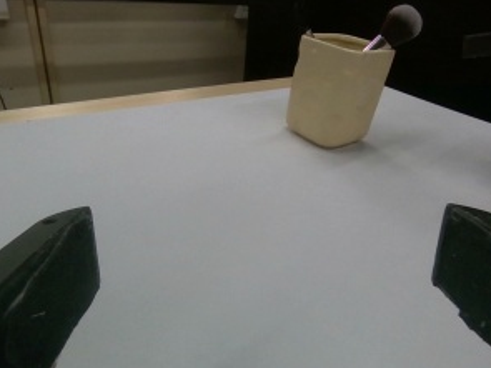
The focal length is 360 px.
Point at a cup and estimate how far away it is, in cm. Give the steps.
Pixel: (340, 72)
Edge pixels: (292, 80), (376, 101)
Size in the image = √((376 − 292)² + (101 − 80)²) = 87 px
True size ≈ 9.5 cm
Distance = focal length × true size ÷ size in the image = 360 × 9.5 ÷ 87 = 39.3 cm
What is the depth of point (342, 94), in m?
0.372
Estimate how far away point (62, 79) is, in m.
1.412
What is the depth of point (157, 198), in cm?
29.6
